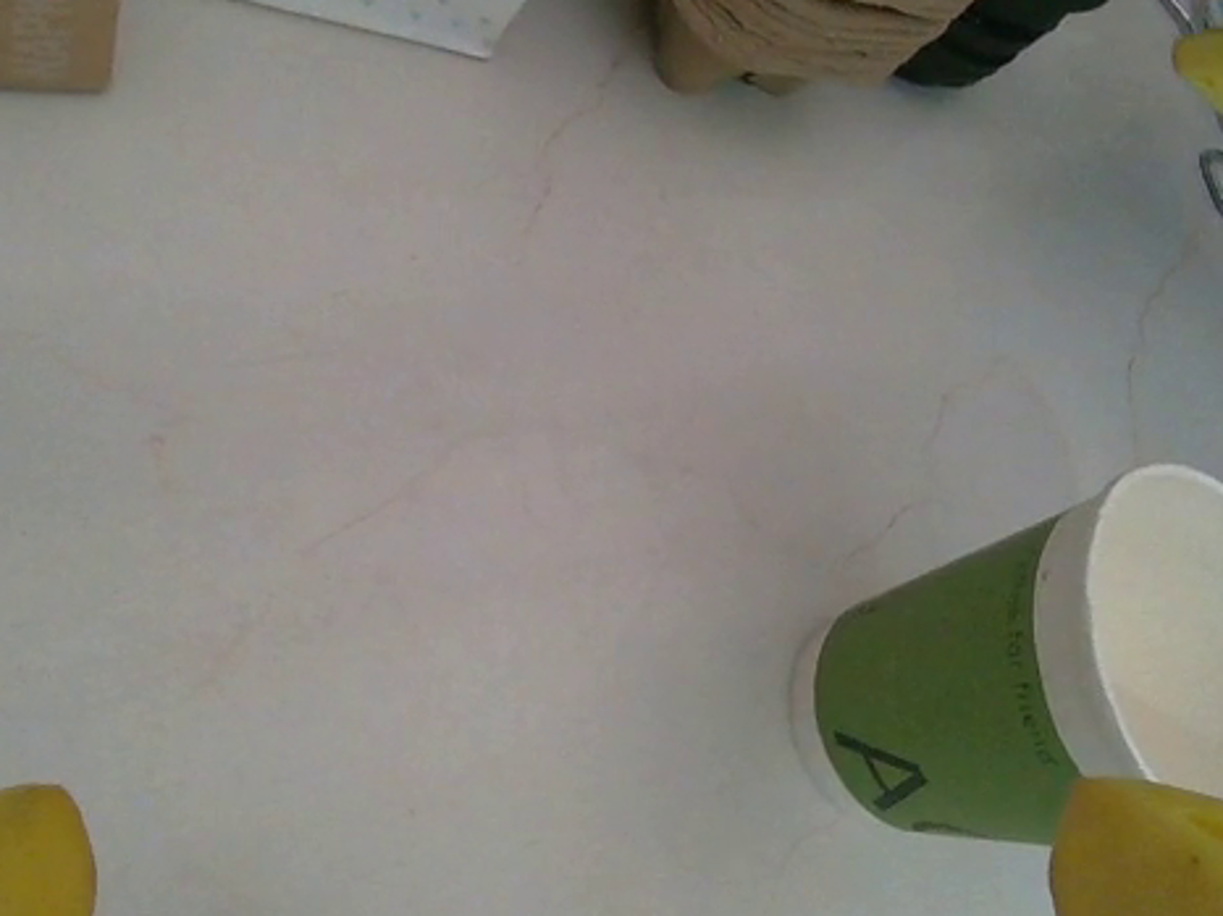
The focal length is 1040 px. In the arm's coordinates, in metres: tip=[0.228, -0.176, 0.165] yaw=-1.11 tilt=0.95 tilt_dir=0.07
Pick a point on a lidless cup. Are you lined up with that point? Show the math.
Lidless cup: at (946, 704)
Where the gripper would land if lowered vertically: (235, 871)
Gap right in the picture ≈ 0.144 m
Gap up in the picture ≈ 0.034 m
Picture right, in the arm's axes = (cos(yaw), sin(yaw)) = (cos(-1.11), sin(-1.11)) = (0.445, -0.896)
Picture up, in the arm's axes = (-sin(yaw), cos(yaw)) = (0.896, 0.445)
Move = gap right * picture right + gap up * picture up = 0.144 * (0.445, -0.896) + 0.034 * (0.896, 0.445) = (0.095, -0.114) m
Target = tip + move = (0.228, -0.176) + (0.095, -0.114) = (0.323, -0.290) m
Distance to move = sqrt(0.095^2 + (-0.114)^2) = 0.148 m
Lined up (within 0.02 m)? 0.148 >= 0.02, so no
